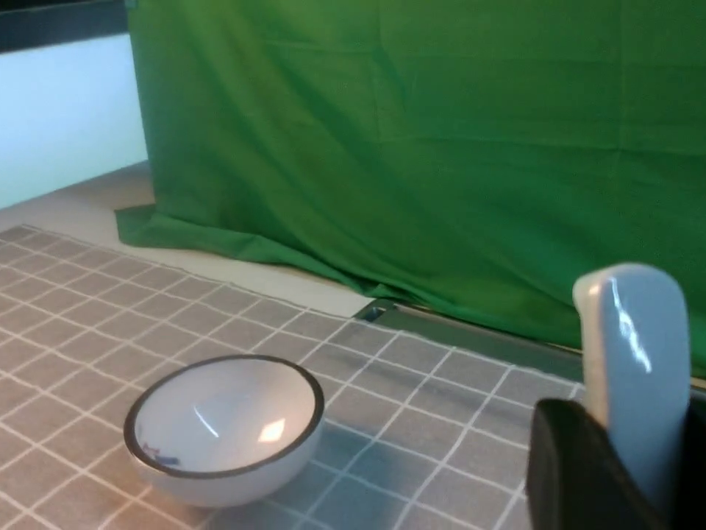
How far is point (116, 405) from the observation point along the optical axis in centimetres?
47.8

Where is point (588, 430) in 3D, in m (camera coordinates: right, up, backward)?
(0.037, -0.026, -0.103)

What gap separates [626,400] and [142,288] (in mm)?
582

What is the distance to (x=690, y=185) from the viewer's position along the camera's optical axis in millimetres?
435

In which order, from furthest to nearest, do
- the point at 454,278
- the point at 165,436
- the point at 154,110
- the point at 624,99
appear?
the point at 154,110, the point at 454,278, the point at 624,99, the point at 165,436

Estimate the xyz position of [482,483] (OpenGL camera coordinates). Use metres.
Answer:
(0.076, -0.129, -0.391)

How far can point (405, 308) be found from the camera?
0.575 metres

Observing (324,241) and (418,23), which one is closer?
(418,23)

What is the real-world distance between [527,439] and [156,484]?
0.741ft

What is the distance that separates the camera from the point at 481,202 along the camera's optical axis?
52.2cm

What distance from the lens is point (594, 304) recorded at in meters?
0.112

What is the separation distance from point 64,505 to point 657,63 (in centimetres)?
45.1

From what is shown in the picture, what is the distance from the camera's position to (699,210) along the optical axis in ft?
1.436

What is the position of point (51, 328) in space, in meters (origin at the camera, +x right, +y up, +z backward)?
(-0.258, -0.055, -0.580)

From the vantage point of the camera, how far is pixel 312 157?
23.96 inches

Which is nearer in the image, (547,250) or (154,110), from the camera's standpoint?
(547,250)

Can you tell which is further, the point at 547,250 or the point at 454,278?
the point at 454,278

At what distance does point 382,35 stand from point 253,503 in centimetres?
35.6

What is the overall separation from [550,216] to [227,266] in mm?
327

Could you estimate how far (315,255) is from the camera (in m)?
0.644

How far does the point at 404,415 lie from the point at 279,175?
0.944 ft

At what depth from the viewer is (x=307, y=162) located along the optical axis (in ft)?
2.016

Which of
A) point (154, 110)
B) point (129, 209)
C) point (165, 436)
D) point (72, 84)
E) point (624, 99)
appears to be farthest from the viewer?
point (72, 84)
